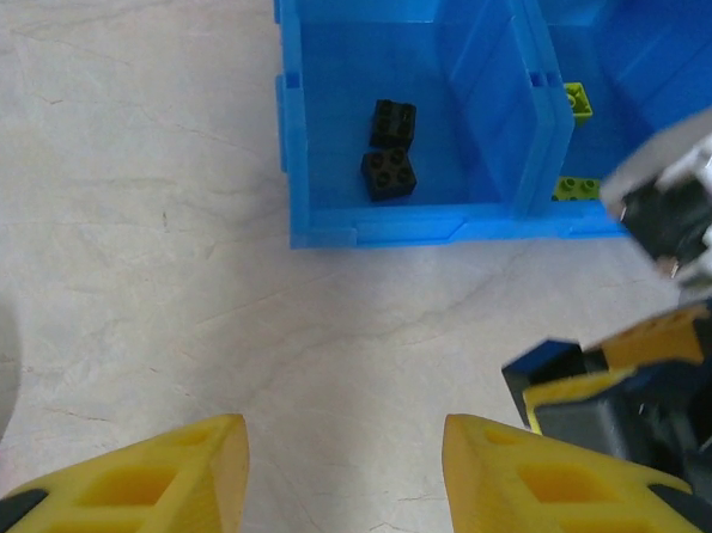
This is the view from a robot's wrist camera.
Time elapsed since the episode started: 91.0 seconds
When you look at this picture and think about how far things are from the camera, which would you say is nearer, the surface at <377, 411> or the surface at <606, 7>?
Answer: the surface at <377, 411>
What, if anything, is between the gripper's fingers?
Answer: Nothing; the gripper is empty.
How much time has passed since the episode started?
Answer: 91.0 seconds have passed since the episode started.
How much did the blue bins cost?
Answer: Can't tell from the photo.
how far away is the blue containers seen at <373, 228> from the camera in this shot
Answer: 30.0 cm
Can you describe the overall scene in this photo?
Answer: A pair of yellow gripper fingers reaches in over a pale, marbled surface. Beyond them are blue plastic bins holding small toy bricks, some dark and some lime green. At the right is a blurry, partly visible object with black, yellow and silvery parts.
